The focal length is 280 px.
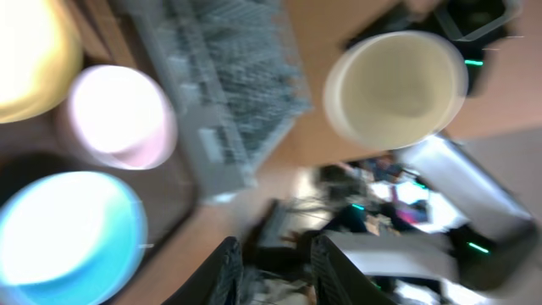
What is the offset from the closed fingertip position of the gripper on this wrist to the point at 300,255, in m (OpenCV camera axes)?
(0.049, 0.146, 0.388)

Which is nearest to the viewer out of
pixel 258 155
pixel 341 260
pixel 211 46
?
pixel 341 260

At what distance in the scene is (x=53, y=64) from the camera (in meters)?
0.280

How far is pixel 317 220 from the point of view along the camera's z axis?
118.46 inches

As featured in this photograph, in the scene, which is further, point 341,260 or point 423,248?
point 423,248

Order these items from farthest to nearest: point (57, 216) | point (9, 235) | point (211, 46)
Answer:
point (211, 46), point (57, 216), point (9, 235)

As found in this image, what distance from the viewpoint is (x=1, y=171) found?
0.235m

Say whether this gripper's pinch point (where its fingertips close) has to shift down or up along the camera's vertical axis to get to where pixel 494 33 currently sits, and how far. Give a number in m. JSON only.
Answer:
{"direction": "up", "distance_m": 0.133}

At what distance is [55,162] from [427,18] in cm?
37.9

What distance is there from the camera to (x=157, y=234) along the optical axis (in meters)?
0.370

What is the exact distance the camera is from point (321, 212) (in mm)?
3030

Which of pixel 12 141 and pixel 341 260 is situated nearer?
pixel 341 260

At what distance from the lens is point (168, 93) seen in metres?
0.409

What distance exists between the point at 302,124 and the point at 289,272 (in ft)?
1.962

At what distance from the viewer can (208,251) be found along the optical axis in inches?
17.91

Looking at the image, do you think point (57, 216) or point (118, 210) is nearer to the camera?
point (57, 216)

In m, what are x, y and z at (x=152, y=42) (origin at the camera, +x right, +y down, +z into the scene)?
(-0.169, -0.154, 0.382)

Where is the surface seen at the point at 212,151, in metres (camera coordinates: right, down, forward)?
(-0.093, -0.003, 0.427)

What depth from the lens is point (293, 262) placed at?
488 mm

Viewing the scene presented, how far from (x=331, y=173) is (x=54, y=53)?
331.4 cm

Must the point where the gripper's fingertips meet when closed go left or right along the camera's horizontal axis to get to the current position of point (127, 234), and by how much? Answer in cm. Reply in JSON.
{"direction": "left", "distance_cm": 15.5}

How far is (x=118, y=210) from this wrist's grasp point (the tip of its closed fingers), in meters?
0.260

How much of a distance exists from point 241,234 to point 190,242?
150mm

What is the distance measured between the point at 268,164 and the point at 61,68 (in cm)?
50.2

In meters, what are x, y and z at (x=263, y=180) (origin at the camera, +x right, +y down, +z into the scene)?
(-0.023, 0.069, 0.684)

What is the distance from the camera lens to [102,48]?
0.342 metres

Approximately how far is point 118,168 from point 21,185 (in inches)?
3.83
